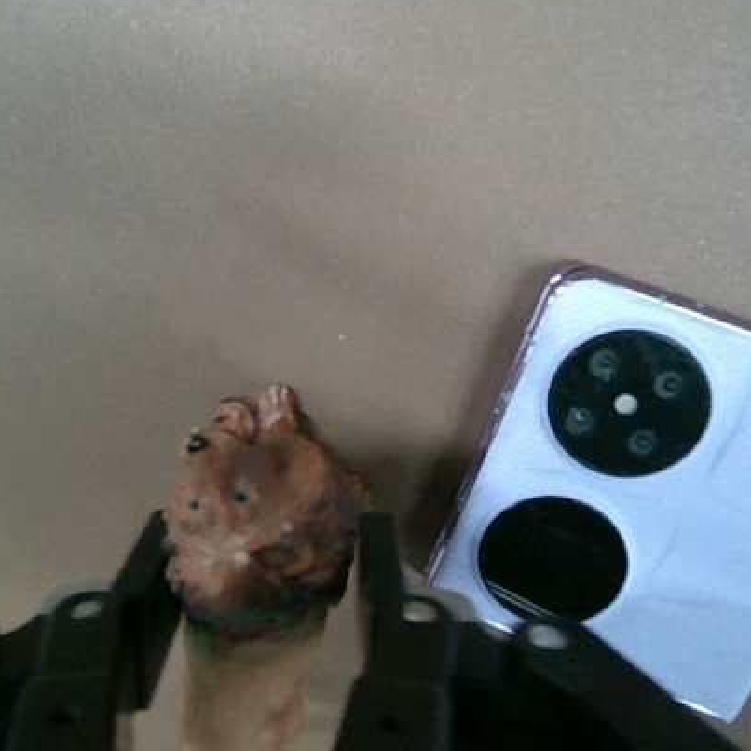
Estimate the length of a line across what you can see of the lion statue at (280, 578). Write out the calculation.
Physical size ≈ 3.3 cm
Edge pixels: (167, 548), (343, 595)
Size in pixels = √((343 − 167)² + (595 − 548)²) = 182 px
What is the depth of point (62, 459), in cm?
19.6
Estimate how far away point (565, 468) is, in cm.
15.1
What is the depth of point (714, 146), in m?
0.148
